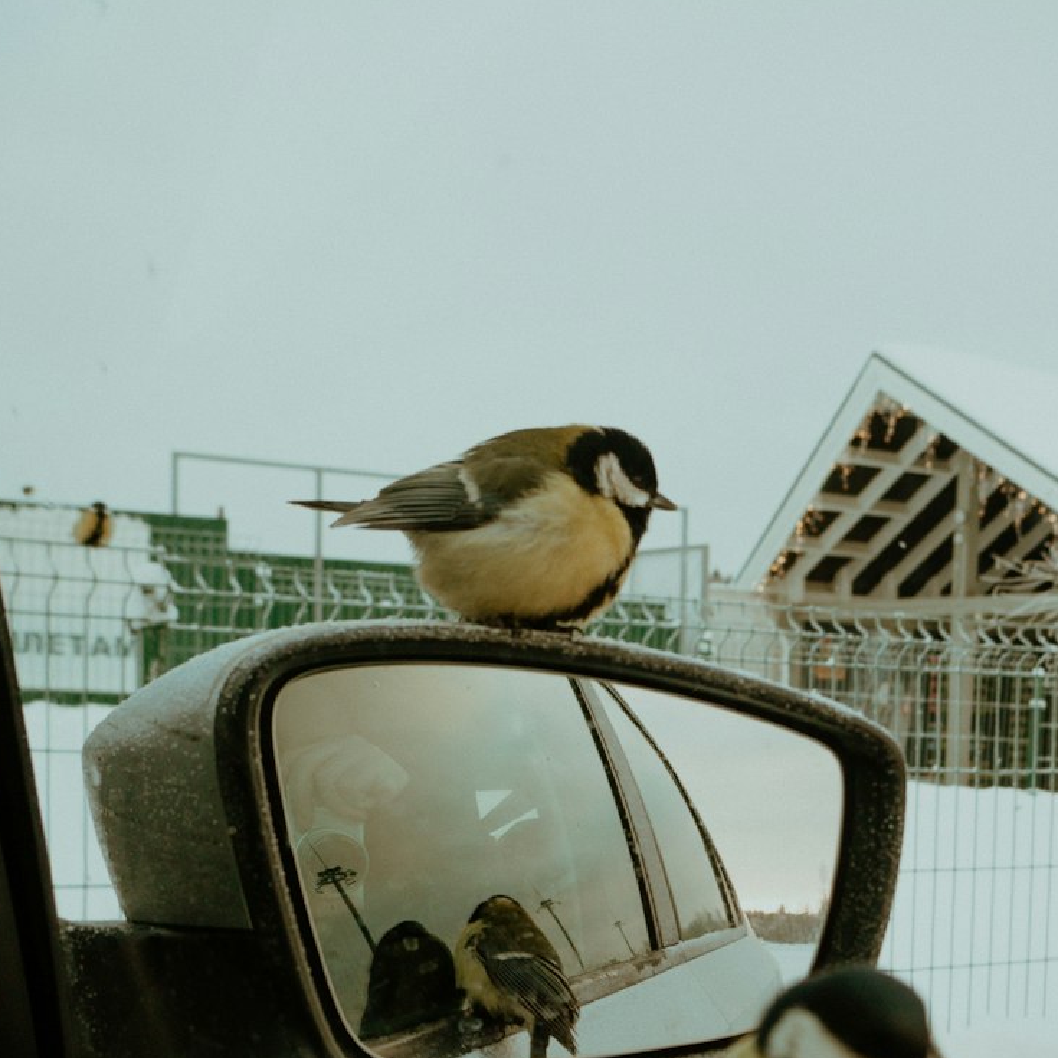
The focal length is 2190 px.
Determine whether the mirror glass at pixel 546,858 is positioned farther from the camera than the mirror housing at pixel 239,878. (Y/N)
Y
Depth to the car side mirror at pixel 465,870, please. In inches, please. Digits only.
24.7
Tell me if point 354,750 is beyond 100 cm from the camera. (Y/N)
N
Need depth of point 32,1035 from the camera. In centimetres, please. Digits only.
54.6
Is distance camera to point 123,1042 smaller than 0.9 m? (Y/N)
Y
